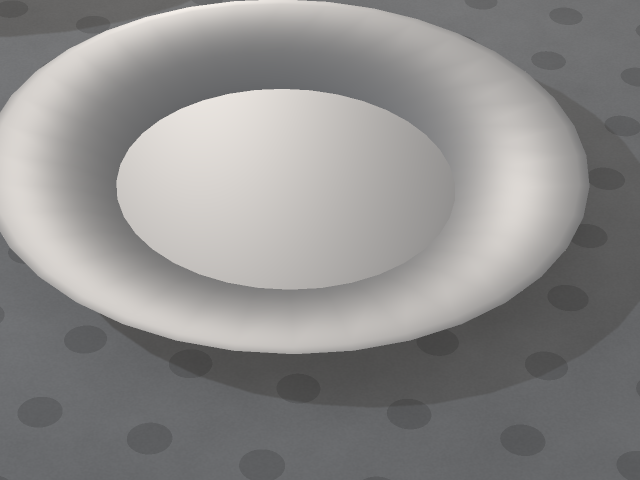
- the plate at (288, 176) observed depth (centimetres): 57.8
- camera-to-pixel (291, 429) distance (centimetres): 49.5
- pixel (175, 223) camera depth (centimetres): 55.7
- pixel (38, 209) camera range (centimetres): 54.7
